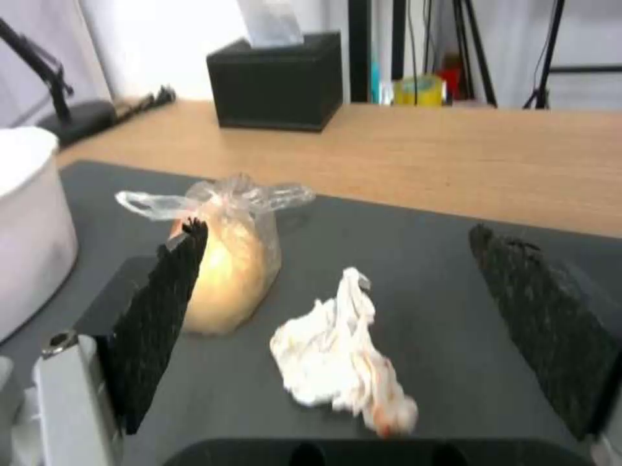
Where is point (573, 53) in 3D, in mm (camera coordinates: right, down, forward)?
(1797, -932, 2158)

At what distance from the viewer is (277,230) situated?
0.328m

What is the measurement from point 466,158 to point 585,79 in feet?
8.492

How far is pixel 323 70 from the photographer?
48.4 centimetres

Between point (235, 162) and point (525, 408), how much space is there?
39.7 centimetres

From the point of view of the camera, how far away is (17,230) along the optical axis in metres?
0.258

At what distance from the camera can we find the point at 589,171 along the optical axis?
346 millimetres

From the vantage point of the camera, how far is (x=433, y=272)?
26.8 centimetres

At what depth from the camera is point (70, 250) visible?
12.75 inches

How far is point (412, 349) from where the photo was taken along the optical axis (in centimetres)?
22.3

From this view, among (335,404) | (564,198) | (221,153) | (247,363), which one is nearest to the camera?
(335,404)

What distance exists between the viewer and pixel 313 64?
0.462m

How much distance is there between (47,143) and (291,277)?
268 mm

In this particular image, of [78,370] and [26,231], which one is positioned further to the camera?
[26,231]

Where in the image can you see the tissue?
(339,352)

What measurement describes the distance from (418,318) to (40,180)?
13.24 inches

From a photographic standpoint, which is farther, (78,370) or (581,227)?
(581,227)

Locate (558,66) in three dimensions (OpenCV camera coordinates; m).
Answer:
(1.729, -0.876, 2.194)
